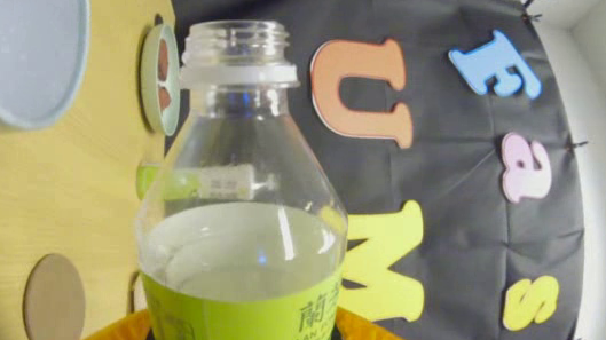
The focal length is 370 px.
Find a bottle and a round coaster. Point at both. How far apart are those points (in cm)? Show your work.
Bottle: at (241, 248), depth ≈ 9.2 cm
Round coaster: at (47, 332), depth ≈ 24.6 cm
Gap in the image plane ≈ 22.0 cm
Depth gap = 24.6 − 9.2 = 15.4 cm
Straight-line distance = √(gap in the image plane² + depth gap²) = √(22.0² + 15.4²) = 26.9 cm
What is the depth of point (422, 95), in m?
0.92
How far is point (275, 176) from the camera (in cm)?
9.8
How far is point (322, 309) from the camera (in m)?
0.10
